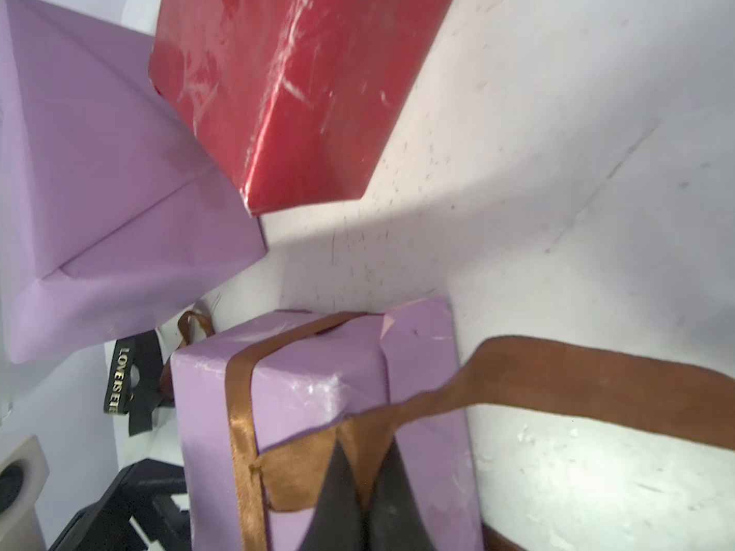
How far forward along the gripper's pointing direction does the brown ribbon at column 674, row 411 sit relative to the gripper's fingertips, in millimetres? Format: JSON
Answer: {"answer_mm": 17}
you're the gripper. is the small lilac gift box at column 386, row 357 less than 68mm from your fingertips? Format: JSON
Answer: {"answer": true}
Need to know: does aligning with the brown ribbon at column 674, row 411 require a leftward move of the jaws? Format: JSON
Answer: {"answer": false}
